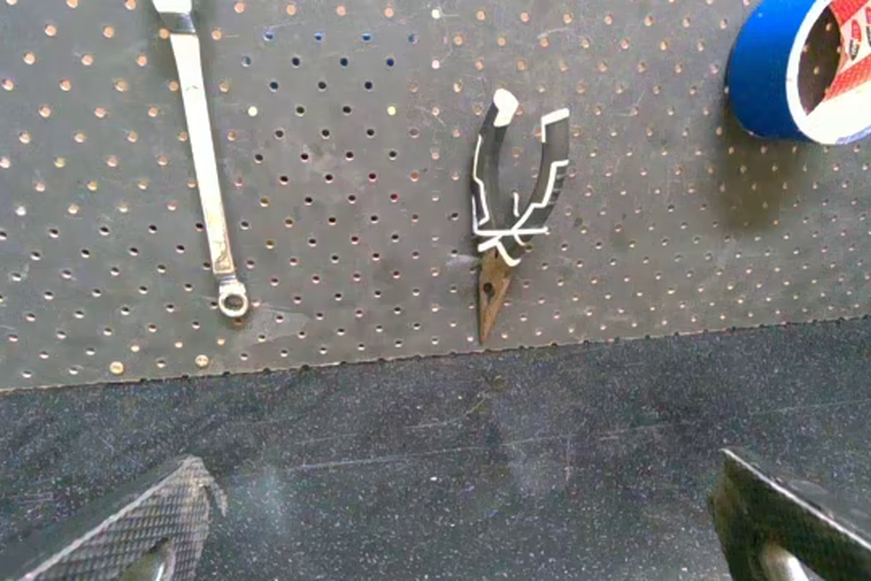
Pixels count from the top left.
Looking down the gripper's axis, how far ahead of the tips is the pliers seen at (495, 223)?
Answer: Approximately 25.7 cm.
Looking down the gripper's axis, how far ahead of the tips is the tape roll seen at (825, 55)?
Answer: Approximately 31.3 cm.
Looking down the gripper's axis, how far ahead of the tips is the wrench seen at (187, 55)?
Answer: Approximately 21.5 cm.
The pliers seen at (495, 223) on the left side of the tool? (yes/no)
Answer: no
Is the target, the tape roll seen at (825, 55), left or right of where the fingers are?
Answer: Right, as far as I can tell.
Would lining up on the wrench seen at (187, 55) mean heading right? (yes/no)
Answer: no
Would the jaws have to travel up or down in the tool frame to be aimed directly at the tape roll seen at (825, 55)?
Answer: Go up.
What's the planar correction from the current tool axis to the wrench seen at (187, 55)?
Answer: The gripper should go 14.8 cm to the left and 6.4 cm up.
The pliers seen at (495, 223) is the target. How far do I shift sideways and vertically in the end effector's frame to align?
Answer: To line the gripper up with the pliers seen at (495, 223) in its own frame, it should move 1.5 cm to the right and 3.9 cm down.
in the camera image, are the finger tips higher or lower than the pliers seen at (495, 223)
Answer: The finger tips are lower in the camera image.
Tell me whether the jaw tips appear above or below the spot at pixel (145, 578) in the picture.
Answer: In the picture, the jaw tips are above the spot at pixel (145, 578).
